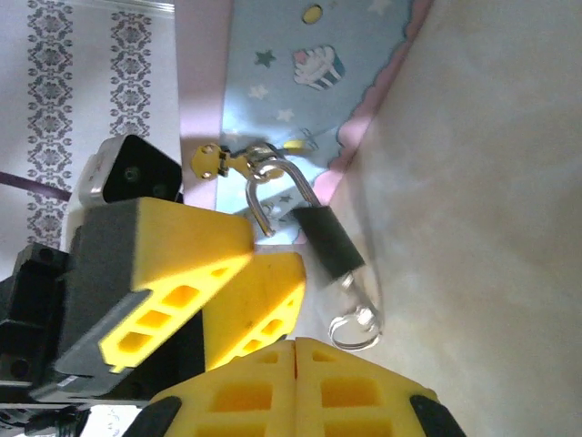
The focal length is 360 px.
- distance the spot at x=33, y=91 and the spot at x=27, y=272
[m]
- 0.665 m
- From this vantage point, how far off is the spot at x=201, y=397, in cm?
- 6.4 cm
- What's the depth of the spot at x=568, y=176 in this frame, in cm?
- 6.6 cm
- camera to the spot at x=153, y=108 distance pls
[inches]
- 27.0 in
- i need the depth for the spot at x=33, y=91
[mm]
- 634 mm
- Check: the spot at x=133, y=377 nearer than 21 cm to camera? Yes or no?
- yes
